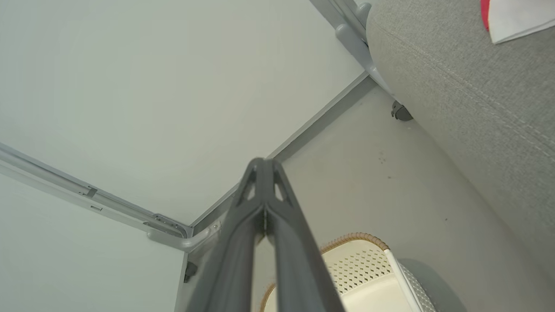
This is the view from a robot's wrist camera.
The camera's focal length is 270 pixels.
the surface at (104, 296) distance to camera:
74.0 centimetres
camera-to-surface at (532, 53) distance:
20.0 centimetres
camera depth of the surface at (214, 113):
81.5 centimetres
